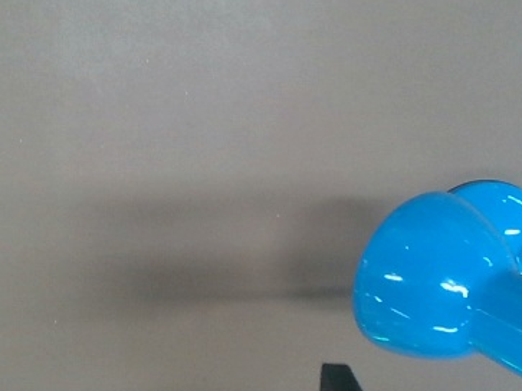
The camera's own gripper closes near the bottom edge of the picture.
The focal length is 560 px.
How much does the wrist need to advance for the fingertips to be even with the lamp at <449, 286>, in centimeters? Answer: 16.7
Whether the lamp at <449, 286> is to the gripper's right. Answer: Yep
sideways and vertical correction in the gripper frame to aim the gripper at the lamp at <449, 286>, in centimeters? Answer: right by 16.4 and down by 2.9
